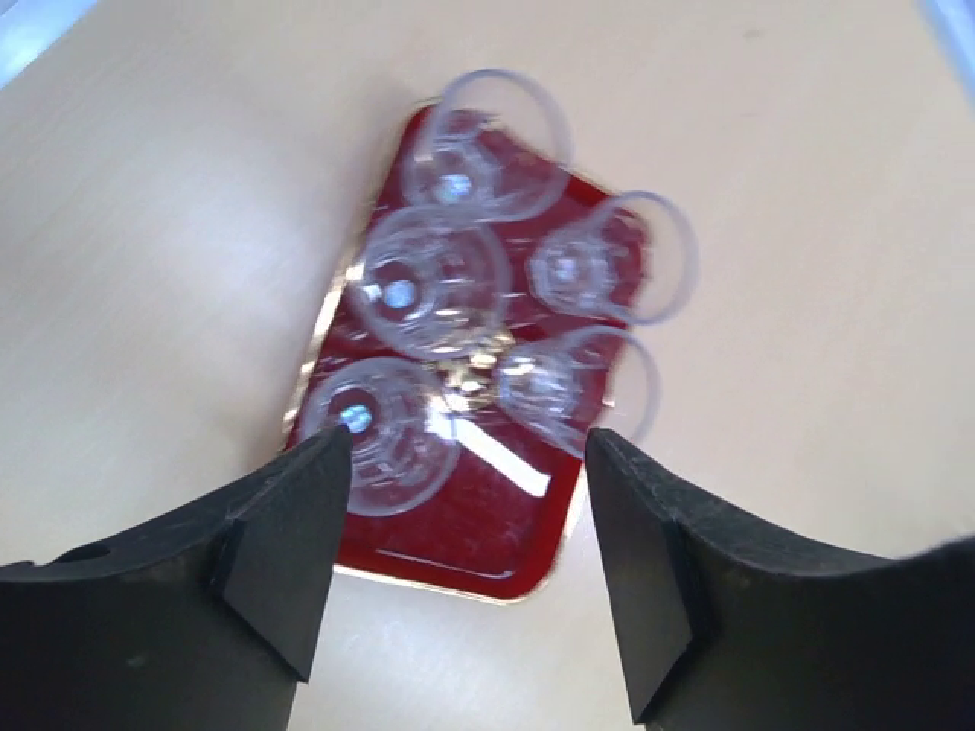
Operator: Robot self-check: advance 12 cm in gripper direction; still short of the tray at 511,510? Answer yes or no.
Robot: No
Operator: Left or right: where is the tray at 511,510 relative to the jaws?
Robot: Right
